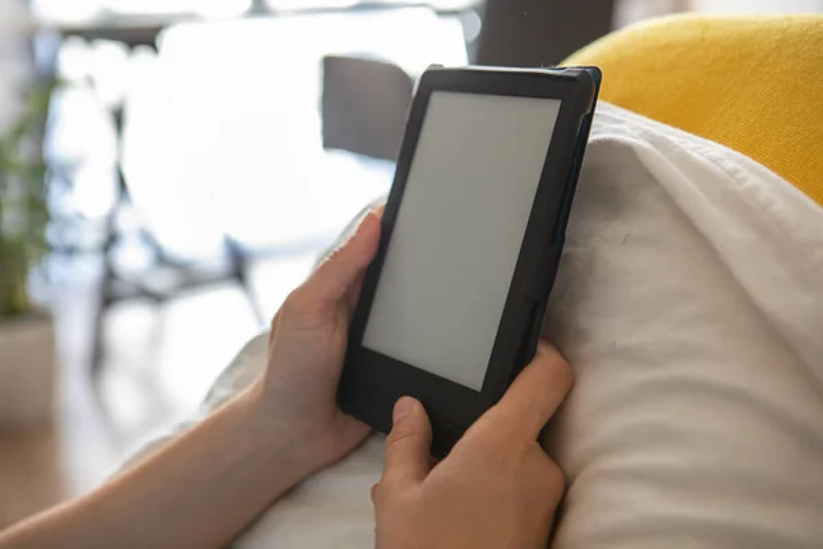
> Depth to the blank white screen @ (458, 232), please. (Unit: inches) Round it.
Roughly 20 in from the viewpoint.
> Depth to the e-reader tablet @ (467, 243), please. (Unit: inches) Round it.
Roughly 20 in from the viewpoint.
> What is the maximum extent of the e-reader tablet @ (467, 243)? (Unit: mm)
It's 159 mm long.
